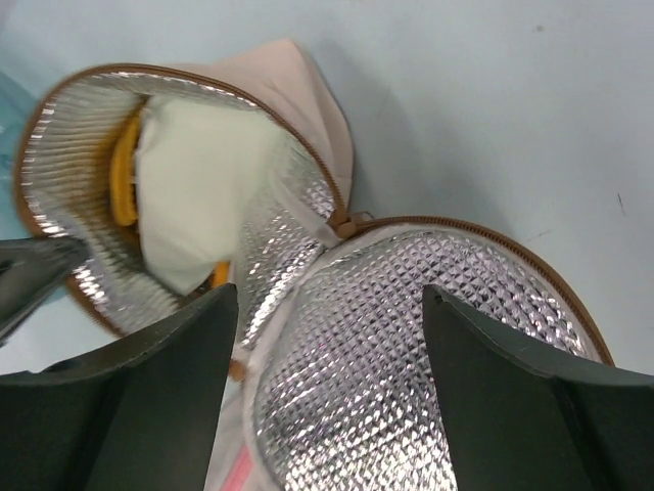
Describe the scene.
An open zippered bag with a quilted silver lining lies on a pale, smooth surface. Inside it are a whitish item and some orange-yellow pieces. Dark gripper fingers reach in from the bottom of the view, and a blurry dark object sticks in at the left.

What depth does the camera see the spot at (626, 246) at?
roughly 0.231m

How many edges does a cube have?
Twelve edges

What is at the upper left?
It is an open zippered bag with a shiny silver lining and something pale inside.

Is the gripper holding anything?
No, nothing is clearly held between the gripper's two dark fingers.

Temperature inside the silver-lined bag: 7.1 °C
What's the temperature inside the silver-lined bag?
The temperature inside the silver-lined bag is 7.1 °C.

